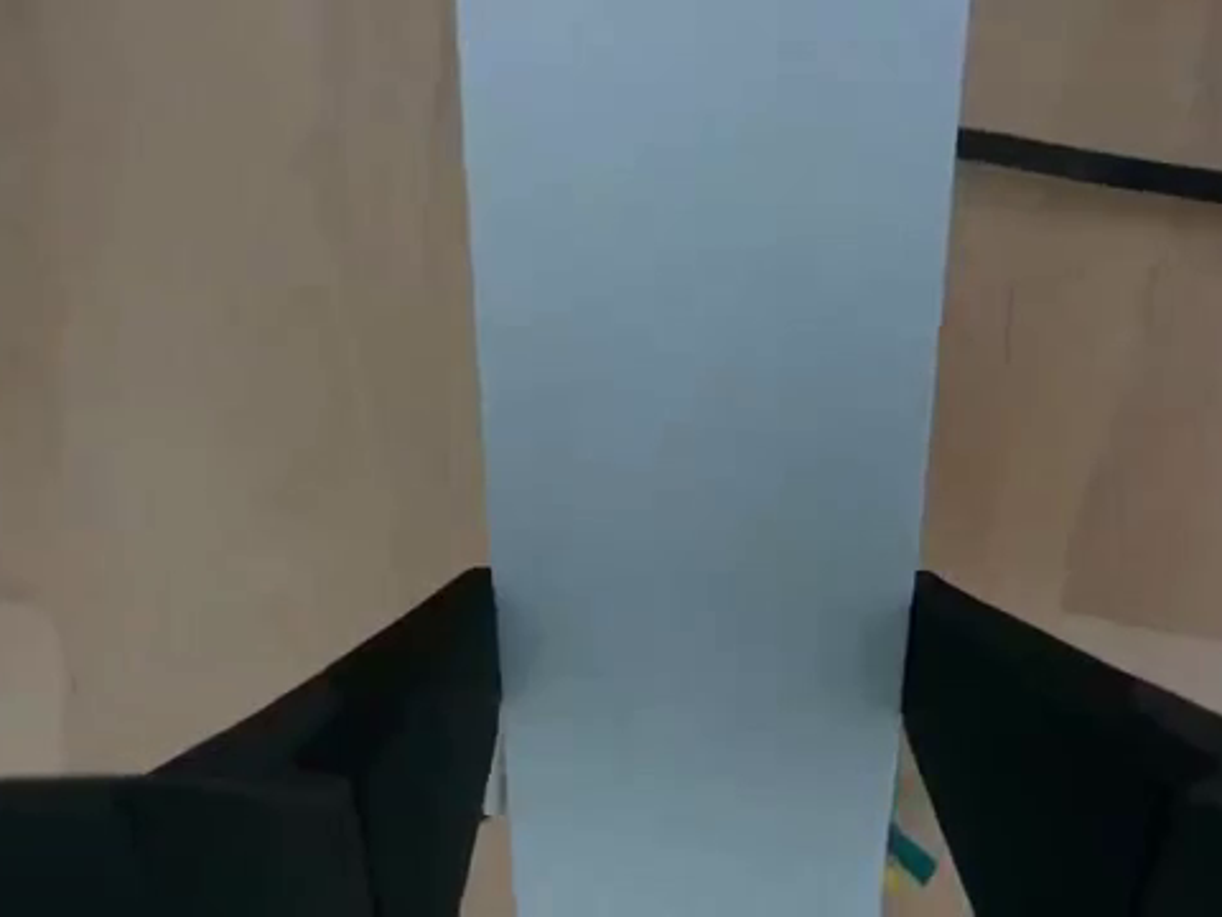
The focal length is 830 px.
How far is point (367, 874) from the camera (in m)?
0.062
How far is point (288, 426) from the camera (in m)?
0.180
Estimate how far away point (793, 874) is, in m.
0.113
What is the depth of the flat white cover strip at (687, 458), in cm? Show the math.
True size ≈ 5.3 cm
Edge pixels: (487, 458), (927, 458)
Size in the image = 927 - 487 = 440 px
Distance from the camera = focal length · true size / size in the image = 830 · 5.3 / 440 = 10.0 cm
